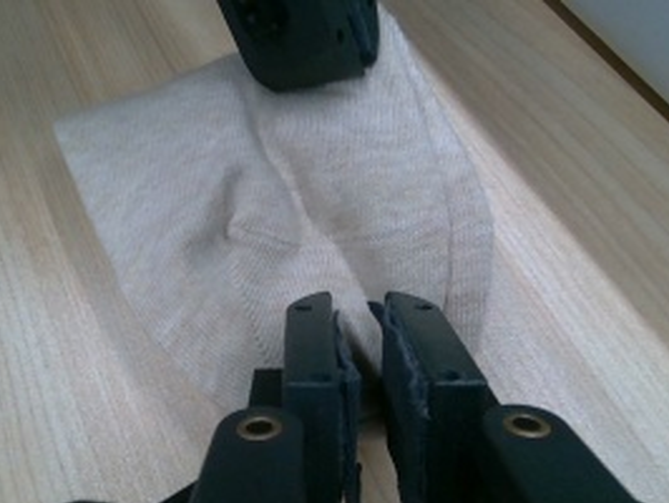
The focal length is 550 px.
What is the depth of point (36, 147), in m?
0.148
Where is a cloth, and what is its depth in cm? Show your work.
Pixel: (270, 197)
Opposite edges: (122, 286), (465, 156)
Apparent size = √((465 - 122)² + (286 - 156)²) = 367 px
Real size ≈ 6.7 cm
Depth = focal length × real size / apparent size = 550 × 6.7 / 367 = 10.0 cm
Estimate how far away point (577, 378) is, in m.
0.119
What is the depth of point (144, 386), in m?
0.121
